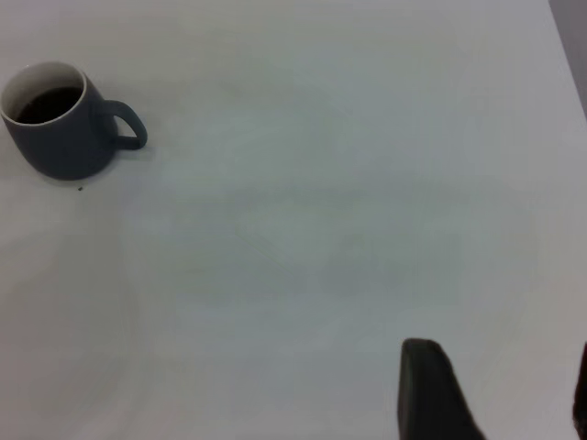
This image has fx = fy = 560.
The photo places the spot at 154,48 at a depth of 25.9 in.
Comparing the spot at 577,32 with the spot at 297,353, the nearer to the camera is the spot at 297,353.
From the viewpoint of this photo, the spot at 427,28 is 26.2 in away.
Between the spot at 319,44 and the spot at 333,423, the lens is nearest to the spot at 333,423.
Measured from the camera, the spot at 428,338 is 18.8 in away.
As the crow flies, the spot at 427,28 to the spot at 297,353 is 16.6 in.
